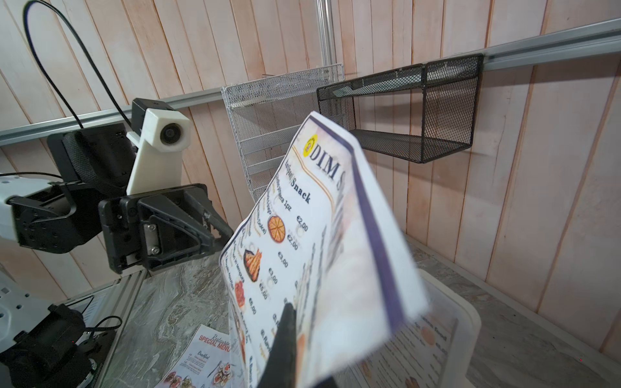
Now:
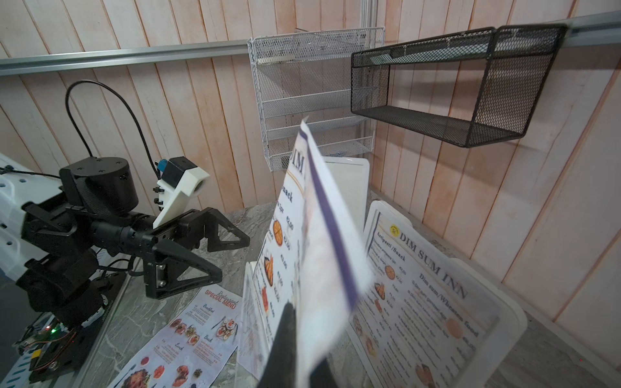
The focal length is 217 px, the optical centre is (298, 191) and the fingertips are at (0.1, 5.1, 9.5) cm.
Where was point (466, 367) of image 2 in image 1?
[443, 372]
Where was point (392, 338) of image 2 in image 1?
[382, 356]
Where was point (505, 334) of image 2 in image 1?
[464, 334]
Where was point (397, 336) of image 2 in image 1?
[386, 352]
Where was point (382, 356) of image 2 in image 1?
[377, 376]
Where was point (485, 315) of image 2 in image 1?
[447, 318]
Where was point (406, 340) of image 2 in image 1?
[394, 355]
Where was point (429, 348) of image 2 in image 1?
[412, 360]
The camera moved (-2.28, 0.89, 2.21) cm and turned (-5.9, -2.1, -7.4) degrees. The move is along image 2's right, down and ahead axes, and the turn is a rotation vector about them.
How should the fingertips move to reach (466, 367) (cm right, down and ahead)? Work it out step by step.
Same point in image 1: (443, 372)
Lens distortion: small
Corrected for the turn = (443, 372) rotated by (5.9, 2.1, 7.4) degrees = (421, 357)
Shift in x = 421 − 466 = -45 px
Pixels from centre = 421 − 298 = 123 px
Depth = (focal length × move right − pixels from centre × move ahead) / shift = (217 × (-2.28) − 123 × 2.21) / (-45) = (-494.76 − 271.83) / (-45) = -766.59 / (-45) = 17.0 cm
Right of the camera ≈ 13.2 cm
Down from the camera ≈ 12.9 cm
Offset = (right, down, depth) − fingertips = (13.2, 12.9, 17.0) − (0.1, 5.1, 9.5) = (13.1, 7.8, 7.5) cm
Between the fingers? no
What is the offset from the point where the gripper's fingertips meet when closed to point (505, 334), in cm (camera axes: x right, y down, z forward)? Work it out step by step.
Same point in image 1: (464, 334)
Lens distortion: small
Corrected for the turn = (464, 334) rotated by (5.9, 2.1, 7.4) degrees = (448, 327)
Shift in x = 448 − 505 = -57 px
Pixels from centre = 448 − 298 = 150 px
Depth = (focal length × move right − pixels from centre × move ahead) / shift = (217 × (-2.28) − 150 × 2.21) / (-57) = (-494.76 − 331.5) / (-57) = -826.26 / (-57) = 14.5 cm
Right of the camera ≈ 13.9 cm
Down from the camera ≈ 8.9 cm
Offset = (right, down, depth) − fingertips = (13.9, 8.9, 14.5) − (0.1, 5.1, 9.5) = (13.8, 3.8, 5.0) cm
Between the fingers? no
